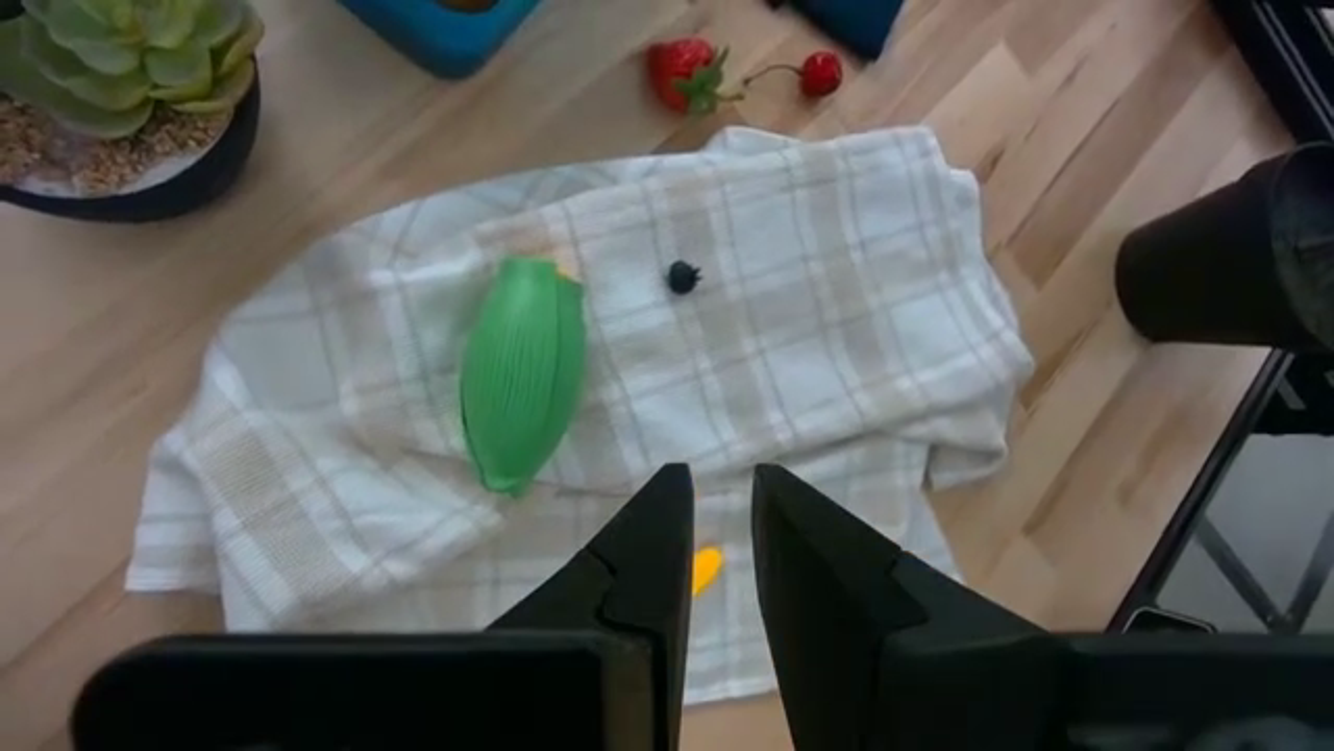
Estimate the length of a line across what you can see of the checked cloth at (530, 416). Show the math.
Physical size ≈ 38.5 cm
Edges: (182, 416), (1009, 416)
Apparent size = 1009 - 182 = 827 px
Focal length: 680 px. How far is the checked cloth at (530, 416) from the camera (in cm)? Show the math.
Depth = focal length × physical size / apparent size = 680 × 38.5 / 827 = 31.7 cm
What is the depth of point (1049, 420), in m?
0.42
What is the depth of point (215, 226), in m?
0.27
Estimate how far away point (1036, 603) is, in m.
0.41
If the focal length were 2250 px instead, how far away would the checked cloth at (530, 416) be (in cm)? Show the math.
Depth = focal length × physical size / apparent size = 2250 × 38.5 / 827 = 104.7 cm
